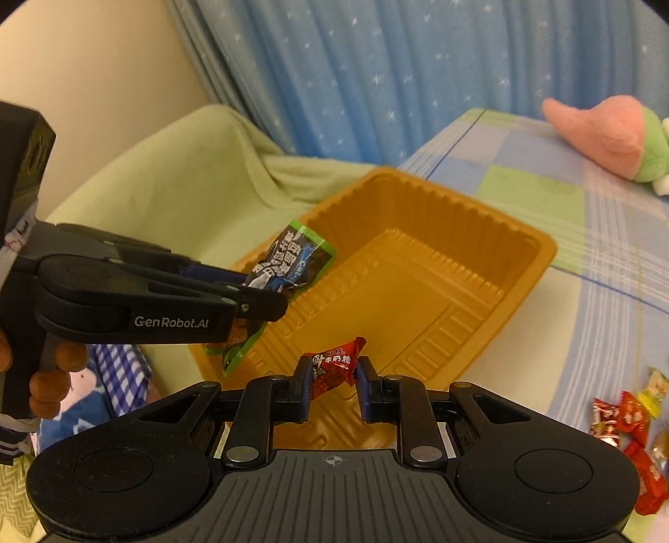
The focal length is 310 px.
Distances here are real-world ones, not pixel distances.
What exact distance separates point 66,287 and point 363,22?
2.731 ft

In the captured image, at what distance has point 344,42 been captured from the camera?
26.62 inches

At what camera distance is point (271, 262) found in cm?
21.1

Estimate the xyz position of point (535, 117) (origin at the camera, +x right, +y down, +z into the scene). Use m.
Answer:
(0.453, -0.387, 0.512)

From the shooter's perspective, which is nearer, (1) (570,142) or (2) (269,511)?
(2) (269,511)

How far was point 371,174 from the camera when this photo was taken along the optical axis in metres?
0.328

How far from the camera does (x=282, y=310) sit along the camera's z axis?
0.647 ft

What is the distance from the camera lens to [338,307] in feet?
0.998

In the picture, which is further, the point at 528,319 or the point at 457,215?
the point at 457,215

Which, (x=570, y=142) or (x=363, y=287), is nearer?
(x=363, y=287)

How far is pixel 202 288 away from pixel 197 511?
11.0cm

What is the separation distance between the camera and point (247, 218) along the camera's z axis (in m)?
1.123

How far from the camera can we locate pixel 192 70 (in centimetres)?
98.8

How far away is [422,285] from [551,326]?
131 mm

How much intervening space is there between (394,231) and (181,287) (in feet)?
0.900

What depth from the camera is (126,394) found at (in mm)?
568

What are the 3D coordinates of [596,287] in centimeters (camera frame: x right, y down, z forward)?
(26.0, -0.3, 22.9)

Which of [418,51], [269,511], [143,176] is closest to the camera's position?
[269,511]

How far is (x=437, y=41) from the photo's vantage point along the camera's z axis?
52.5 centimetres

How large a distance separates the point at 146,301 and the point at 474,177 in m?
0.421

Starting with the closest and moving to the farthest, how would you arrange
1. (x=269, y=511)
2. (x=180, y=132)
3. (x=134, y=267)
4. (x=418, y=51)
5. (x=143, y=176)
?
(x=269, y=511), (x=134, y=267), (x=418, y=51), (x=143, y=176), (x=180, y=132)

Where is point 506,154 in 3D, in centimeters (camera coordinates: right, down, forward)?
(27.4, -21.3, 40.7)

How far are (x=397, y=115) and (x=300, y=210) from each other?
1.524ft
